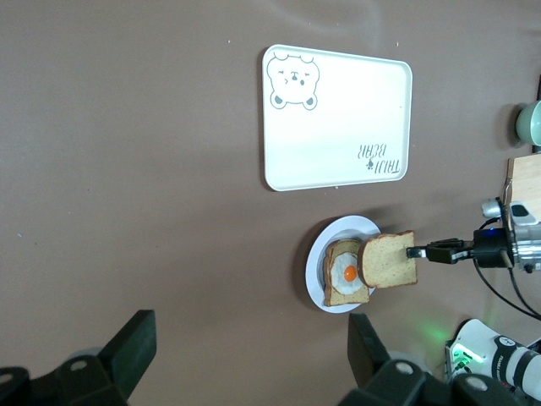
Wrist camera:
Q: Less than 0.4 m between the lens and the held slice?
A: No
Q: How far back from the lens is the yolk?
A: 0.703 m
